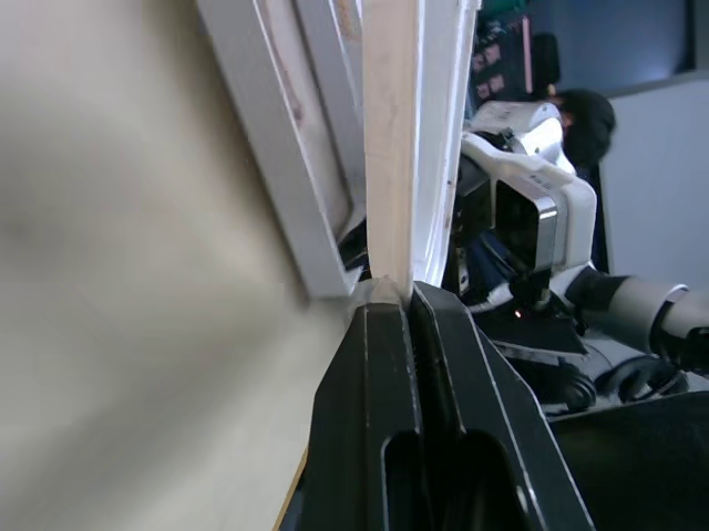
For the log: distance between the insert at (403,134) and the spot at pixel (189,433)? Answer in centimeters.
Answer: 11.1 cm
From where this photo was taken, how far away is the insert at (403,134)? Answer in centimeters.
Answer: 7.5 cm
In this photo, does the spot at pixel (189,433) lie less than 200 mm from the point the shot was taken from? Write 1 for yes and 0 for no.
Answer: 1
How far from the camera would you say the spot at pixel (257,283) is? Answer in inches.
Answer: 6.6 in
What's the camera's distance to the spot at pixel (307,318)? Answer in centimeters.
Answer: 19.9 cm
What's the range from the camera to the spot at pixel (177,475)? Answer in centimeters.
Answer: 12.9 cm
